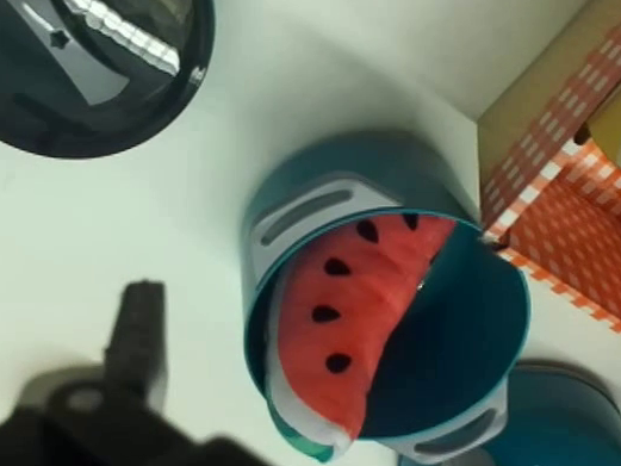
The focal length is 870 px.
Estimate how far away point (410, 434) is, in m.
0.372
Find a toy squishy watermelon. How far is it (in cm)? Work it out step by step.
Position in the image: (349, 285)
Edge pixels: (274, 289), (387, 341)
Span in pixels = √((387 - 274)² + (341 - 289)²) = 124 px
Actual span ≈ 4.7 cm
Distance = focal length × actual span / span in pixels = 870 × 4.7 / 124 = 33.0 cm
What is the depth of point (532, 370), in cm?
45.7
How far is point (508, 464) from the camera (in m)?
0.423
